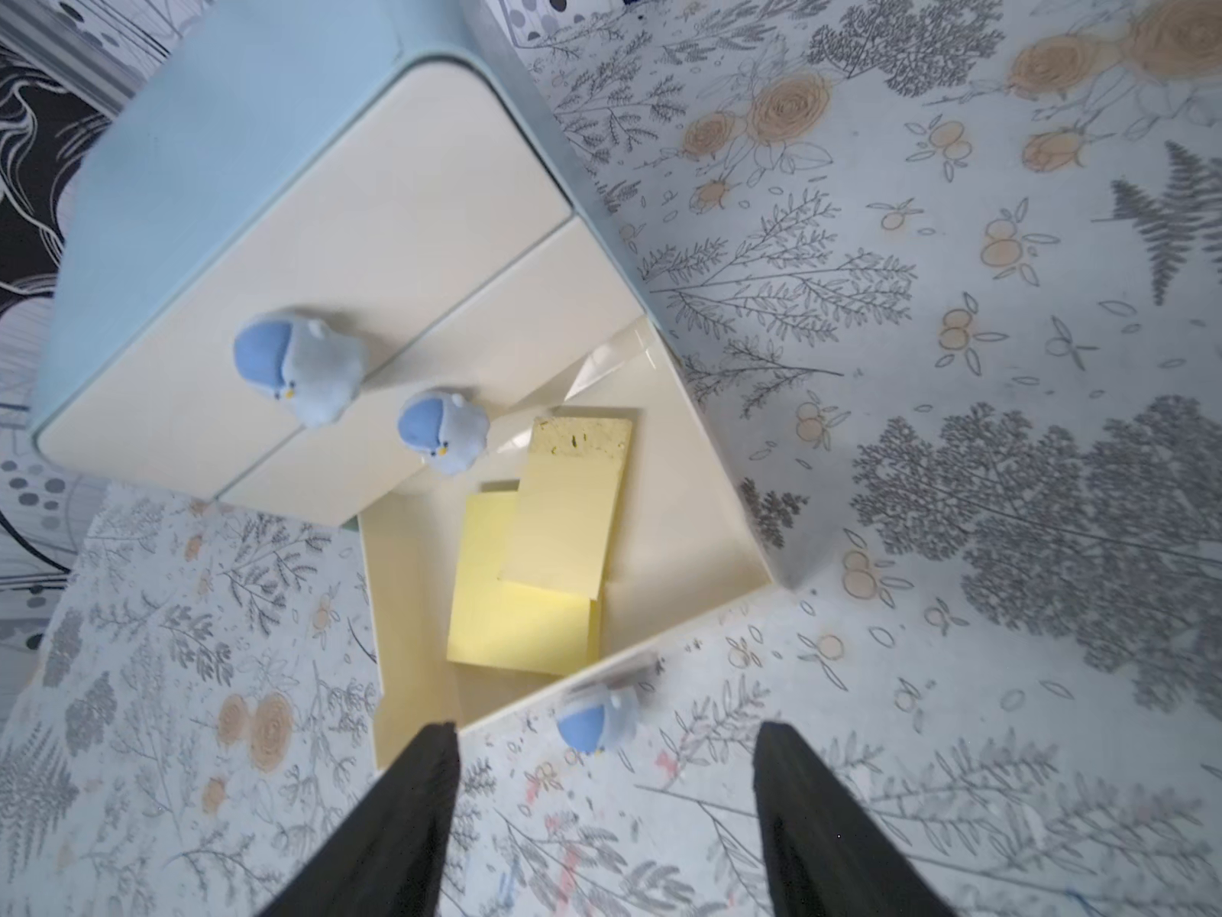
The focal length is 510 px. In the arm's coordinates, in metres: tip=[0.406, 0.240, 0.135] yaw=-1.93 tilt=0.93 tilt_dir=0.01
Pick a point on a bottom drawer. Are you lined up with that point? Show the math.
Bottom drawer: at (686, 558)
Spot straight below the gripper: (745, 718)
Gap right in the picture ≈ -0.020 m
Gap up in the picture ≈ 0.058 m
Picture right, in the arm's axes = (cos(yaw), sin(yaw)) = (cos(-1.93), sin(-1.93)) = (-0.352, -0.936)
Picture up, in the arm's axes = (-sin(yaw), cos(yaw)) = (0.936, -0.352)
Move = gap right × picture right + gap up × picture up = -0.020 × (-0.352, -0.936) + 0.058 × (0.936, -0.352) = (0.061, -0.002) m
Target = tip + move = (0.406, 0.240) + (0.061, -0.002) = (0.467, 0.238) m
Length of the move = √(0.061² + (-0.002)²) = 0.061 m
Lined up (within 0.02 m)? 0.061 ≥ 0.02, so no
